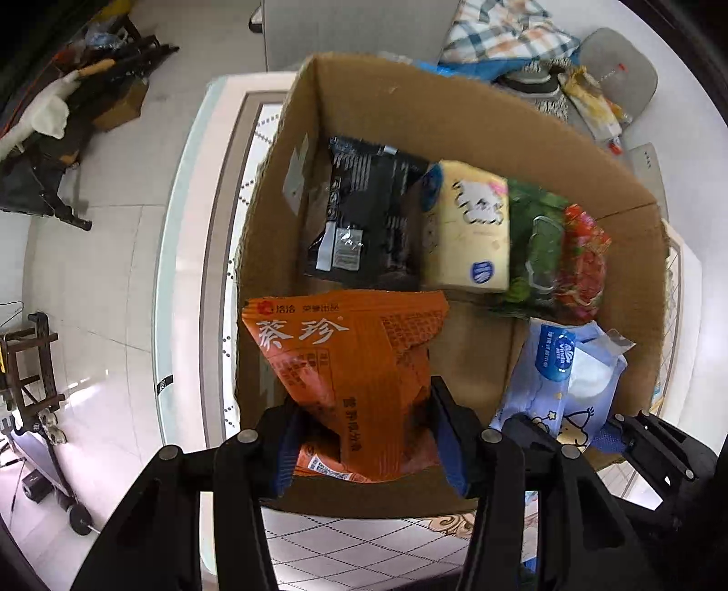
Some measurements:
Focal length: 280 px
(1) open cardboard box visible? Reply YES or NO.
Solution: YES
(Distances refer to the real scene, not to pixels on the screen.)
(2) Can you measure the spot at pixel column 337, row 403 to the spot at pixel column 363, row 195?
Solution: 15.4 cm
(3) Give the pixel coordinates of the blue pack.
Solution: column 564, row 378
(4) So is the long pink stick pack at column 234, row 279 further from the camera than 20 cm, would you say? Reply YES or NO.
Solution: This image doesn't seem to have a long pink stick pack in it.
